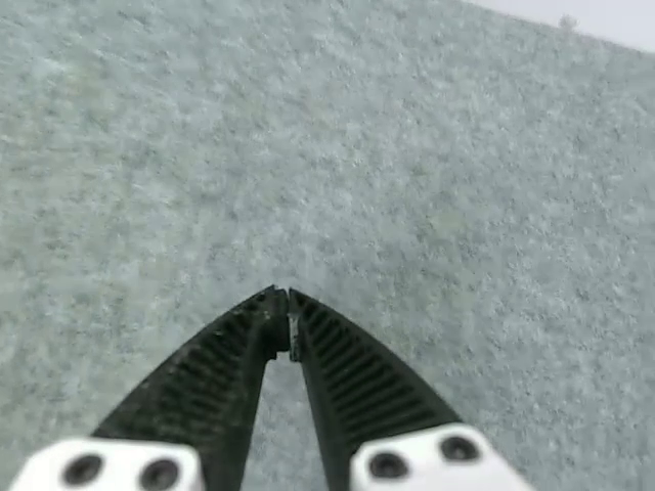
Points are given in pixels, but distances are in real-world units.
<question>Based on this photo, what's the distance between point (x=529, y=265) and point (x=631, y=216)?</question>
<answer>85 millimetres</answer>
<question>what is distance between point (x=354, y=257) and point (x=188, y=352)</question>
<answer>116 millimetres</answer>
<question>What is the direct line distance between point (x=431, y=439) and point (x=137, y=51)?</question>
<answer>208 millimetres</answer>
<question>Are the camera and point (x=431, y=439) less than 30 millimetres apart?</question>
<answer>nope</answer>
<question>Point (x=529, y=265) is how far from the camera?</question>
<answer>236 millimetres</answer>
